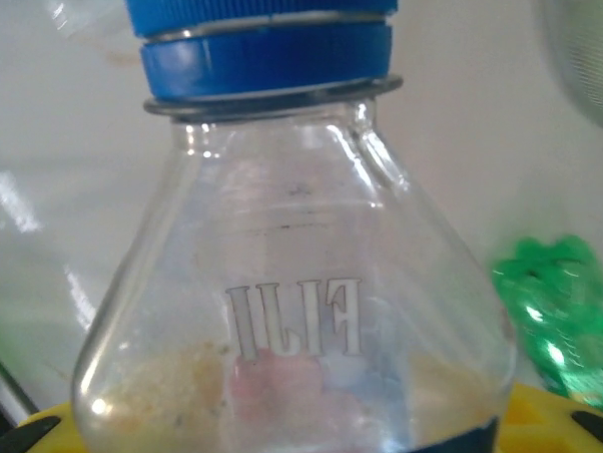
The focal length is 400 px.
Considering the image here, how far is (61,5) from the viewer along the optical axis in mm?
177

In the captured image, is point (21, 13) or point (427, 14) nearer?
point (21, 13)

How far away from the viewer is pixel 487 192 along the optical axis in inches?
10.11

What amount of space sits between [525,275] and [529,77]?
5.05 inches

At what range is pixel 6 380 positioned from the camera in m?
0.197

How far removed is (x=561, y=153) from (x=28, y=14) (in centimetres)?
32.0

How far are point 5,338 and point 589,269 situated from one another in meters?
0.314

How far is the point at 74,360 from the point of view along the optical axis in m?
0.204

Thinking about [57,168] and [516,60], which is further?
[516,60]

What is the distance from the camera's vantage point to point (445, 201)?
24.9 centimetres

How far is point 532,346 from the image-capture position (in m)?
0.246

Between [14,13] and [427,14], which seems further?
[427,14]

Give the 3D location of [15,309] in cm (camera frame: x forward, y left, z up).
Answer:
(19.3, 14.0, -4.0)

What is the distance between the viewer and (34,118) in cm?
18.2

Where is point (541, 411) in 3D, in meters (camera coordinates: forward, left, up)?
(0.062, -0.039, -0.030)

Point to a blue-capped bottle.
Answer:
(287,318)

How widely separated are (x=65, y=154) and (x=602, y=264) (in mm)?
368

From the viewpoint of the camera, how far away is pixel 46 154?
185 mm
